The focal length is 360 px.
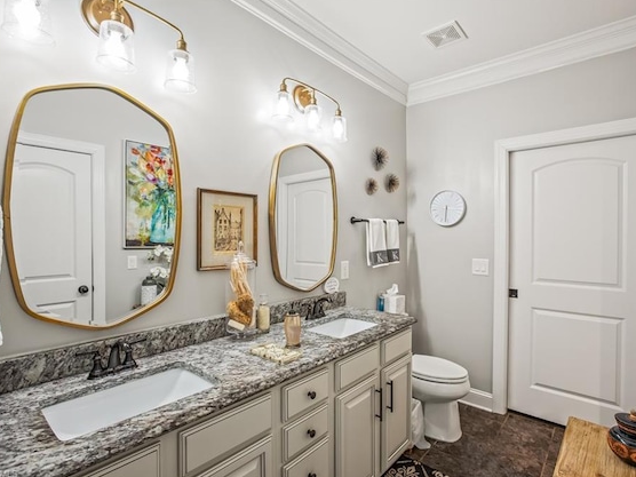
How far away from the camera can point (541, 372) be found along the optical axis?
2.60m

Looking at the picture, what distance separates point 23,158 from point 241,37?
1.17 meters

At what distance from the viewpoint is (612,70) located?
2275mm

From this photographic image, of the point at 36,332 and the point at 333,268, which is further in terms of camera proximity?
the point at 333,268

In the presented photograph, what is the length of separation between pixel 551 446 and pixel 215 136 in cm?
277

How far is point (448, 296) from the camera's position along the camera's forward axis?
2.97 meters

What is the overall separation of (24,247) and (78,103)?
0.53 metres

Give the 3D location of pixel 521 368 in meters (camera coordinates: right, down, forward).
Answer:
(1.55, 0.99, 2.69)

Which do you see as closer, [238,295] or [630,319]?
[238,295]

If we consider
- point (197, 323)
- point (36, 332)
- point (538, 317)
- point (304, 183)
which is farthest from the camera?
point (538, 317)

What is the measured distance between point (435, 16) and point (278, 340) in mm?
2057

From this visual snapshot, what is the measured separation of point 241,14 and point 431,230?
2.11 meters

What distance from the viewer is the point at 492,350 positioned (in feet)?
9.00

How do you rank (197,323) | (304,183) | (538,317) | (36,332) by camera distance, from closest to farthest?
(36,332) < (197,323) < (304,183) < (538,317)

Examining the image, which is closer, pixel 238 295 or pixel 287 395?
pixel 287 395

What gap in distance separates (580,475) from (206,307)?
157cm

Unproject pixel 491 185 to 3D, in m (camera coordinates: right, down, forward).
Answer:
(1.35, -0.41, 2.75)

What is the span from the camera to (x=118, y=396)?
1255 millimetres

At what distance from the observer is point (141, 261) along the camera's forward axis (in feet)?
4.92

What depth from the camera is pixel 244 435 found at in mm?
1207

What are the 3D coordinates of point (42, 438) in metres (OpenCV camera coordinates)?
(-0.66, 0.48, 0.91)

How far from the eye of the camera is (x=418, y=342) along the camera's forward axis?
3.16m

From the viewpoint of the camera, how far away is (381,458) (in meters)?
1.93
